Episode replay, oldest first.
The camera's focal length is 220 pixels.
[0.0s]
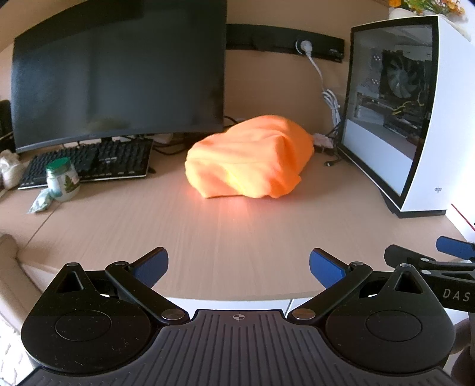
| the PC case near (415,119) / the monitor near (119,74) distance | 0.626m |
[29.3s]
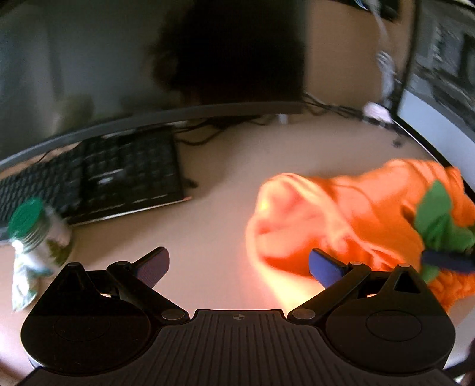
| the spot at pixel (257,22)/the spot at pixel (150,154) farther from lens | The spot at pixel (150,154) |
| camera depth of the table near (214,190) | 0.320m |
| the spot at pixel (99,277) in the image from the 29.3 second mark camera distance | 0.080m |
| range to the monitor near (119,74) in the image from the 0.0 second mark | 0.403m |
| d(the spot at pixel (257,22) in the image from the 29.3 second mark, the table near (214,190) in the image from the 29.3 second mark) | 0.241m |
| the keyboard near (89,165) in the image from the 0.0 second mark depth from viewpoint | 0.449m |
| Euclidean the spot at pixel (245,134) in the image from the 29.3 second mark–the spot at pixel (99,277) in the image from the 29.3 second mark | 0.387m |
